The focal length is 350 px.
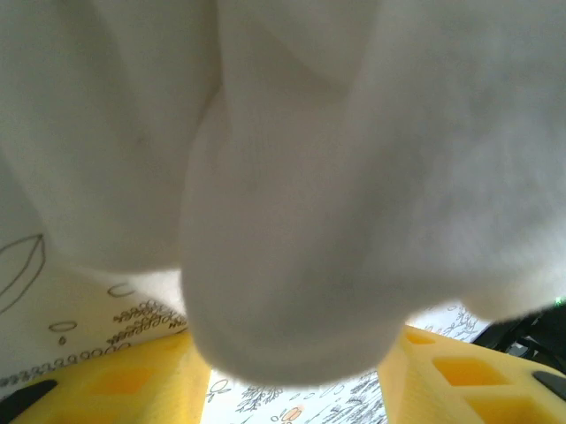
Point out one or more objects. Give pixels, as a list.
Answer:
- cloth [292,221]

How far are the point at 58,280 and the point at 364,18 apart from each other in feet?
0.235

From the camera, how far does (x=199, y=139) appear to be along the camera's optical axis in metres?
0.062

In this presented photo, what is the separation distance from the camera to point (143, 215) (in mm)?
62

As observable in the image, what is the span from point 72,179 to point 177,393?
46 millimetres

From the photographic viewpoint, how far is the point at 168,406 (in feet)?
0.210

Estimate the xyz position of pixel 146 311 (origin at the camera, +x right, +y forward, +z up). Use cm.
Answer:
(-3.1, 7.5, -2.2)

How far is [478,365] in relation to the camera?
0.226 feet

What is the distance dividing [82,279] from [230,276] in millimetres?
27

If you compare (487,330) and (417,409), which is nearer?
(417,409)

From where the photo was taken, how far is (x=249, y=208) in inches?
2.61

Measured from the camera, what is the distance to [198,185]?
0.211 feet

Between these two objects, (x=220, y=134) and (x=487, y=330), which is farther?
(x=487, y=330)

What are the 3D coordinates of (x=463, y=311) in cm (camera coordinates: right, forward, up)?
(12.0, 23.0, -6.7)

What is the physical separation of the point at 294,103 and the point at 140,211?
3.4 cm

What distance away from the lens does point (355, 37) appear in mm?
62

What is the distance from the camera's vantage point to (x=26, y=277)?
0.186 ft

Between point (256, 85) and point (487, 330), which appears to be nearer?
point (256, 85)
